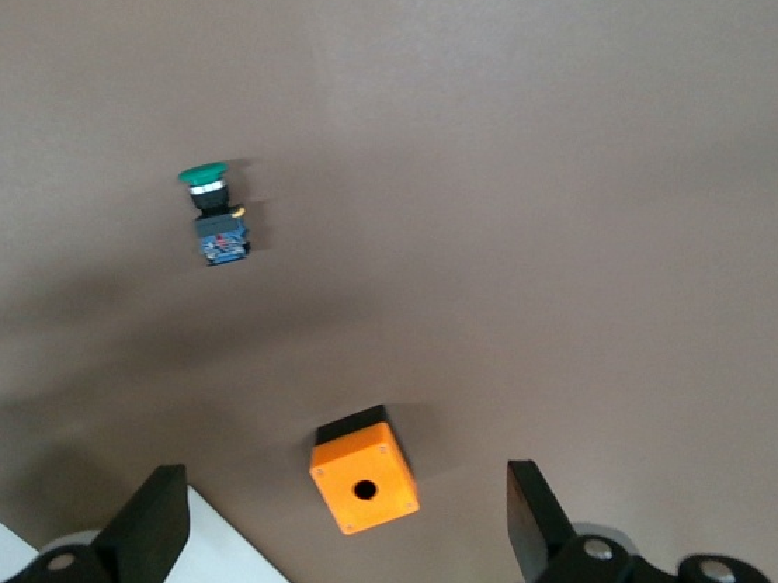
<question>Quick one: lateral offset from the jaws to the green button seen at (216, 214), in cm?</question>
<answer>12.0 cm to the left.</answer>
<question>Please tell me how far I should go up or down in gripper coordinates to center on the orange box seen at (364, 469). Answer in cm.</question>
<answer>You'd move 14.2 cm down.</answer>
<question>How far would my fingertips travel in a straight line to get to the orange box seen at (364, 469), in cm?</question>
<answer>It's 32.0 cm.</answer>
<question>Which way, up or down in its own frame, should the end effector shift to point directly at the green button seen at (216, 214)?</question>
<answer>It's up in the gripper's frame.</answer>
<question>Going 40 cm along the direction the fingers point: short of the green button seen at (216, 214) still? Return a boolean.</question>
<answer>False</answer>
